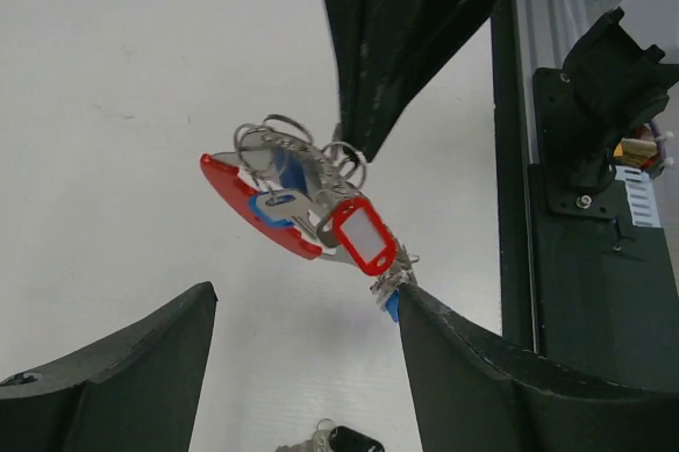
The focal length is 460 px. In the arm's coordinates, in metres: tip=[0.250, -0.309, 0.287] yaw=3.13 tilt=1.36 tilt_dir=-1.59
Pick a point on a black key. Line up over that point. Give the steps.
Black key: at (349, 443)
Where the gripper would land: (303, 405)
Error right in the picture ≈ 0.038 m
Error up in the picture ≈ -0.031 m
Picture right, in the arm's axes = (cos(yaw), sin(yaw)) = (cos(3.13), sin(3.13)) = (-1.000, 0.012)
Picture up, in the arm's axes = (-sin(yaw), cos(yaw)) = (-0.012, -1.000)
Move = error right × picture right + error up × picture up = 0.038 × (-1.000, 0.012) + (-0.031) × (-0.012, -1.000) = (-0.038, 0.031) m
New position = tip + move = (0.250, -0.309) + (-0.038, 0.031) = (0.212, -0.278) m
Distance to move = √((-0.038)² + 0.031²) = 0.049 m
Lined up already (within 0.02 m)? 0.049 ≥ 0.02, so no
